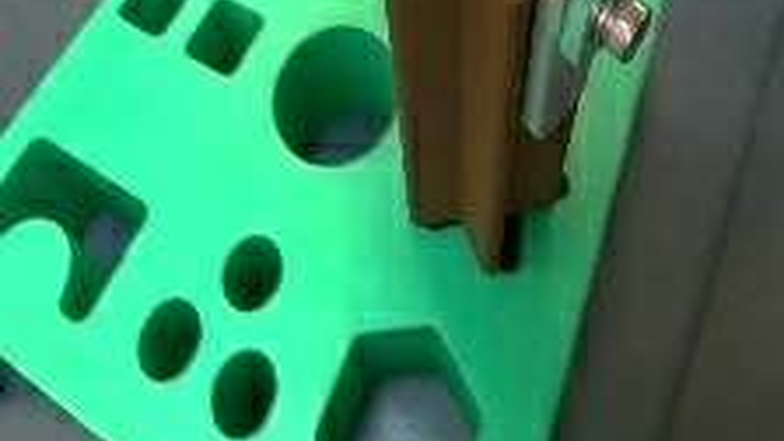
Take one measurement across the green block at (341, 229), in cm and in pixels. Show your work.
Physical span ~ 22.9 cm
Edge pixels: (74, 42), (561, 384)
Span in pixels = sqrt((561 - 74)**2 + (384 - 42)**2) = 595 px
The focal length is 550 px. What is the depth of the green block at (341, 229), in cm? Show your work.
Distance = focal length * physical span / span in pixels = 550 * 22.9 / 595 = 21.2 cm
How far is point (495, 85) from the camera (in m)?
0.126
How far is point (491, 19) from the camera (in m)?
0.117
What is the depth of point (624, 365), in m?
0.230
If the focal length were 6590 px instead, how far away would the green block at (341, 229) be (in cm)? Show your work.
Distance = focal length * physical span / span in pixels = 6590 * 22.9 / 595 = 253.6 cm
